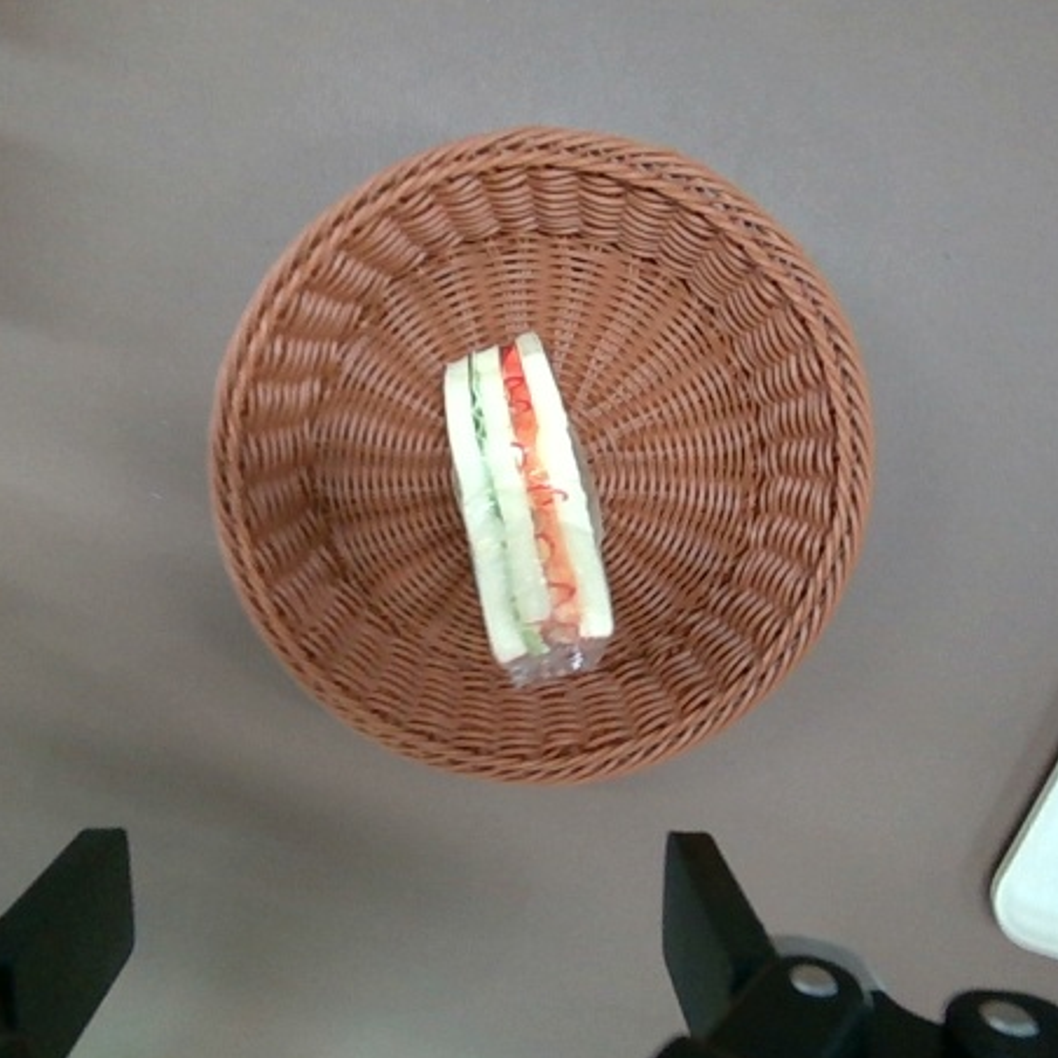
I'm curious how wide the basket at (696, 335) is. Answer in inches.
11.4 in
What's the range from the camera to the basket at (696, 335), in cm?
42.4 cm
